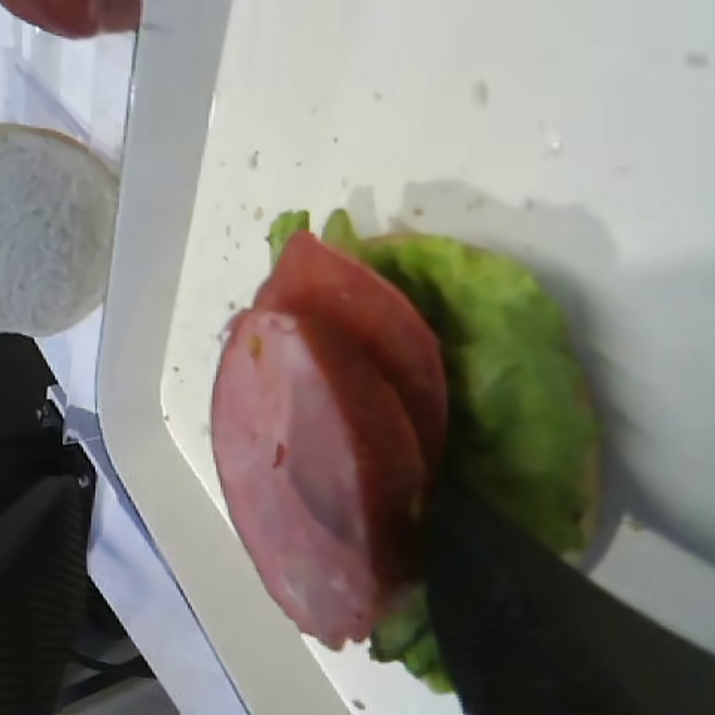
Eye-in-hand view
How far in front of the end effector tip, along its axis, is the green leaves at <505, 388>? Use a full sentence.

In the gripper's forward direction, the gap from the tips to the green leaves at <505, 388> measures 13 mm.

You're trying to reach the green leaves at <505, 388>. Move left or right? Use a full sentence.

To reach the green leaves at <505, 388>, the hand has to go right.

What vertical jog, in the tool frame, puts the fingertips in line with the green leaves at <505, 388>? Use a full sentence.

The gripper's vertical error to the green leaves at <505, 388>, expressed in its own frame, is 21 mm up.

